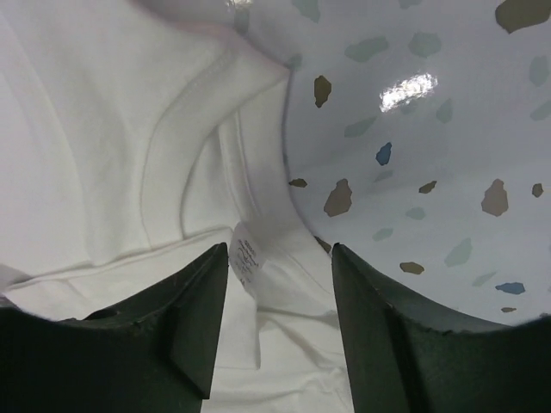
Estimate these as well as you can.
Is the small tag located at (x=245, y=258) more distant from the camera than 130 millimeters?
Yes.
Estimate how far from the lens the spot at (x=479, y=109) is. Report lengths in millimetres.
139 millimeters.
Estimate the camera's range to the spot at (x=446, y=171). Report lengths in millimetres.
155 millimeters.
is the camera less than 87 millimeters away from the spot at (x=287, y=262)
No.
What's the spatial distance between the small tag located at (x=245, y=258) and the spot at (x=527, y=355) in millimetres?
154 millimeters.
